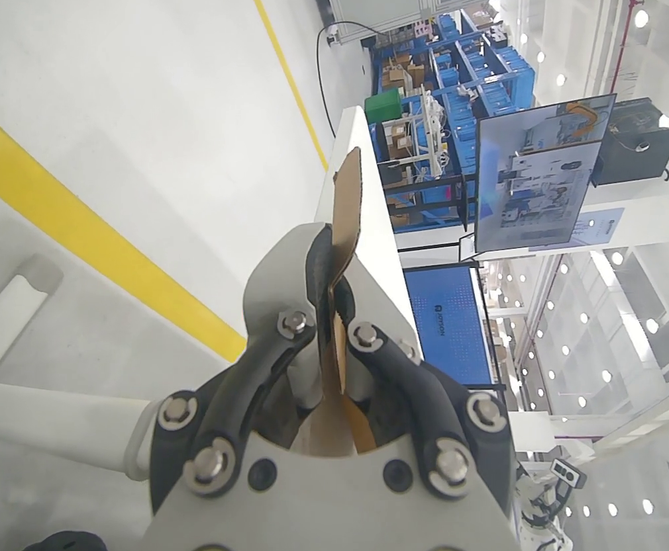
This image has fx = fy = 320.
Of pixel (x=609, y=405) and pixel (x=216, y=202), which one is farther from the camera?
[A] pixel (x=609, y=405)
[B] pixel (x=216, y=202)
A
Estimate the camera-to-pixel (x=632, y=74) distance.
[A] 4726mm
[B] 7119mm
A
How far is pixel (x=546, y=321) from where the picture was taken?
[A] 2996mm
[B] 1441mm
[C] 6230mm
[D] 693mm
C
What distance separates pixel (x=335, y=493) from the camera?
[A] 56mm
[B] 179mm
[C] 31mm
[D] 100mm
A
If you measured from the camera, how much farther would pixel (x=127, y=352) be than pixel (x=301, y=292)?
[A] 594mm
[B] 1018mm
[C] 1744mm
A
